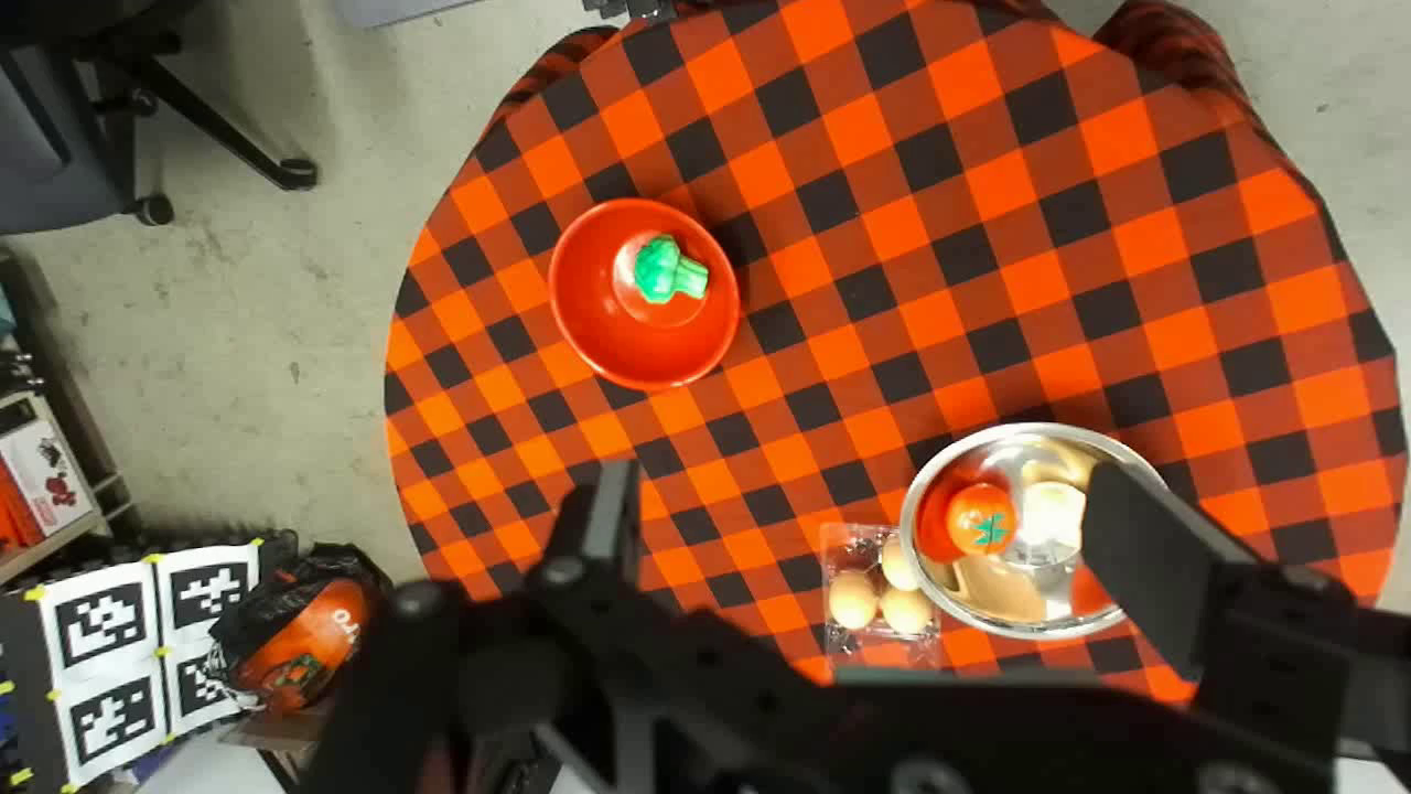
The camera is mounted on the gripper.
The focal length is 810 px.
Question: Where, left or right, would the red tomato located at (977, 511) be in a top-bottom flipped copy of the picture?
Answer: right

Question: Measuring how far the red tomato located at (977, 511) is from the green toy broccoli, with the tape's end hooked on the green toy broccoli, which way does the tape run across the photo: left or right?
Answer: right

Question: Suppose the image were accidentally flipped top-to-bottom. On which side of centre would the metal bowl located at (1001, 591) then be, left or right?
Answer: right

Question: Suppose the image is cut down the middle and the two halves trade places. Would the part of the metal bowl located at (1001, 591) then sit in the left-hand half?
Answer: yes

